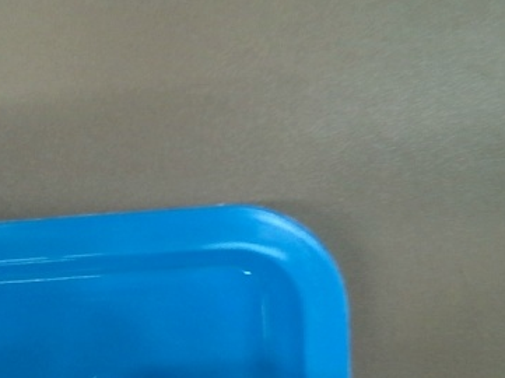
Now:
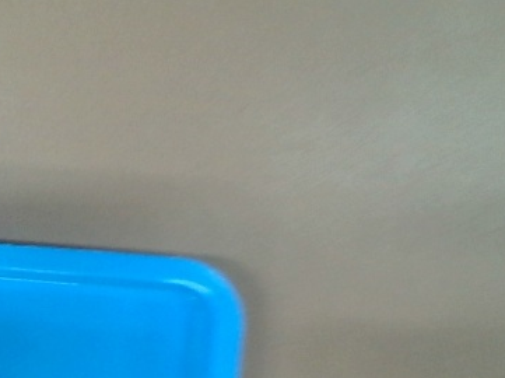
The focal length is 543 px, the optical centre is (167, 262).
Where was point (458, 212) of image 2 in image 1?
out of view
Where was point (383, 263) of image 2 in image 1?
out of view
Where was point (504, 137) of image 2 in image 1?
out of view
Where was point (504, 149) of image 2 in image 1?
out of view
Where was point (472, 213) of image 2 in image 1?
out of view
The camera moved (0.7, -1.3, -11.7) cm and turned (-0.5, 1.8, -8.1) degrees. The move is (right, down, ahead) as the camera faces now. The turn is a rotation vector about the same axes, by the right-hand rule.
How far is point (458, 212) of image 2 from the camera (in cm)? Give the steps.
Match in image 1: out of view, so can't triangulate
Depth by eye: about 30.8 cm
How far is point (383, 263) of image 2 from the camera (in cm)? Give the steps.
Match in image 1: out of view, so can't triangulate
Depth by eye: about 31.4 cm
